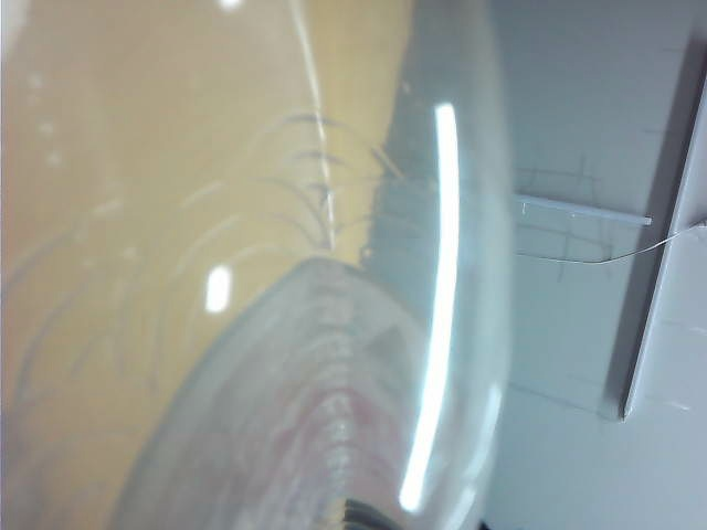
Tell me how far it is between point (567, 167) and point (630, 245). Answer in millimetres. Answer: 170
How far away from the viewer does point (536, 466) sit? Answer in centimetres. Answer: 94.3
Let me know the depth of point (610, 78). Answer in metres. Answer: 0.844
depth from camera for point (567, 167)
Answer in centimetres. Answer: 88.9
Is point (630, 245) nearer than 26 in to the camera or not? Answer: No
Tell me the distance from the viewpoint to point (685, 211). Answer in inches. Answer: 31.8
